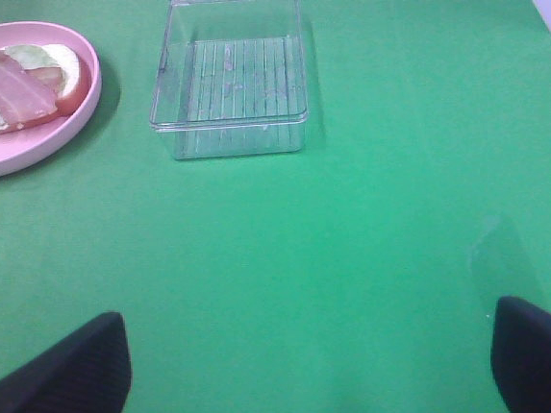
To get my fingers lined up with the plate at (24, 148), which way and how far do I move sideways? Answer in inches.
It's 9.7 inches left.

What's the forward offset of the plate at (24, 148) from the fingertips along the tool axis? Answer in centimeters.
33.8 centimeters in the pointing direction.

